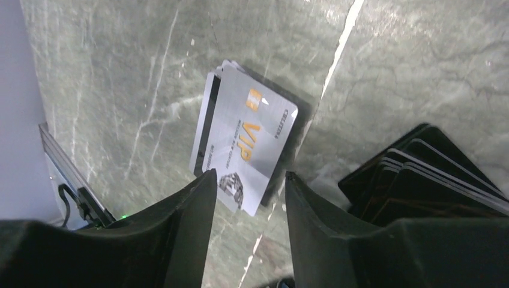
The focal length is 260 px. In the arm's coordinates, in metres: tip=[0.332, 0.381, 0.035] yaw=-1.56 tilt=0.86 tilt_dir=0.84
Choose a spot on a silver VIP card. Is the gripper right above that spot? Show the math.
Silver VIP card: pixel (248, 115)
Going straight down, the gripper lands at: (261, 169)
Gap right in the picture ≈ -0.009 m
Gap up in the picture ≈ 0.032 m
Picture right, in the arm's axes = (cos(yaw), sin(yaw)) = (cos(-1.56), sin(-1.56)) = (0.011, -1.000)
Picture up, in the arm's axes = (-sin(yaw), cos(yaw)) = (1.000, 0.011)
Move = gap right * picture right + gap up * picture up = -0.009 * (0.011, -1.000) + 0.032 * (1.000, 0.011) = (0.032, 0.009) m
Target = tip + move = (0.332, 0.381) + (0.032, 0.009) = (0.364, 0.390) m
Distance to move = sqrt(0.032^2 + 0.009^2) = 0.033 m
Lined up (within 0.02 m)? 0.033 >= 0.02, so no
